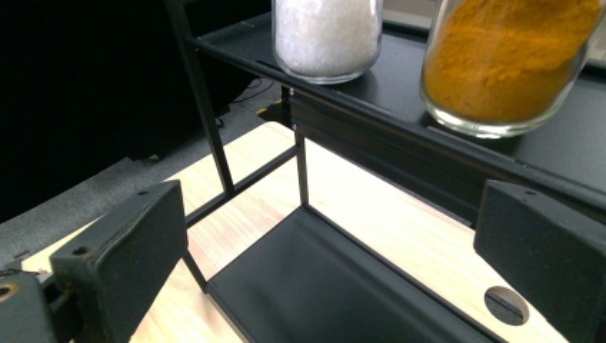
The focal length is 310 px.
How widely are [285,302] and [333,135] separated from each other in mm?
207

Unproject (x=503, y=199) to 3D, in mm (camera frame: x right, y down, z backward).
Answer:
(55, 8, -84)

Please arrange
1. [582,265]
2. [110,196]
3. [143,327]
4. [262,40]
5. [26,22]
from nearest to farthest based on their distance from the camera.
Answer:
1. [582,265]
2. [262,40]
3. [143,327]
4. [26,22]
5. [110,196]

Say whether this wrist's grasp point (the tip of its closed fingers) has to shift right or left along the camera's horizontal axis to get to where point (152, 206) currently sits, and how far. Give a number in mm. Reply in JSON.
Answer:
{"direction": "left", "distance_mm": 46}

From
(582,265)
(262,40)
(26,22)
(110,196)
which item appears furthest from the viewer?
(110,196)

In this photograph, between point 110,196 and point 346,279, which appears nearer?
point 346,279

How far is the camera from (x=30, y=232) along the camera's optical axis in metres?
1.172

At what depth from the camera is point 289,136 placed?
632mm

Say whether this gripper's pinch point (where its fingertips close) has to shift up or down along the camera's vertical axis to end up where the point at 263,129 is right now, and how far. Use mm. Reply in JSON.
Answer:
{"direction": "up", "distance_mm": 95}

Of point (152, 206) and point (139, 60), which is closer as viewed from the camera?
point (152, 206)

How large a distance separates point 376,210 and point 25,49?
1.143 metres

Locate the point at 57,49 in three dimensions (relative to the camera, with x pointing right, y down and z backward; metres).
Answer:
(-0.789, -0.393, -0.994)

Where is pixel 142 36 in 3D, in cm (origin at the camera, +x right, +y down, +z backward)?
(-58.4, -49.2, -112.5)

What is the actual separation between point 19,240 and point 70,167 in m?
0.312

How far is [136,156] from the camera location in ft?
4.404

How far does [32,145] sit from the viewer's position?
1.066 metres

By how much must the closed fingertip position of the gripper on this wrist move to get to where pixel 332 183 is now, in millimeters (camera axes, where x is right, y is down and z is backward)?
(42, 15, -417)

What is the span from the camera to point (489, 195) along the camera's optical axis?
0.089 metres

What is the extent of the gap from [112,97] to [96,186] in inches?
17.75

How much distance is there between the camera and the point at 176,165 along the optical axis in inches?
58.09

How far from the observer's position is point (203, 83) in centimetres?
25.1

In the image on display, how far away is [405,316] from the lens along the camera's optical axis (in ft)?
1.164

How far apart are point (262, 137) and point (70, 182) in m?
1.040

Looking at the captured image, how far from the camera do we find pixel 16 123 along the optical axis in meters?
1.002

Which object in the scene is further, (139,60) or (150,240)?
(139,60)

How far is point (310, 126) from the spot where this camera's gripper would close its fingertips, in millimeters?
248

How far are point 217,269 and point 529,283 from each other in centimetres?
39.2
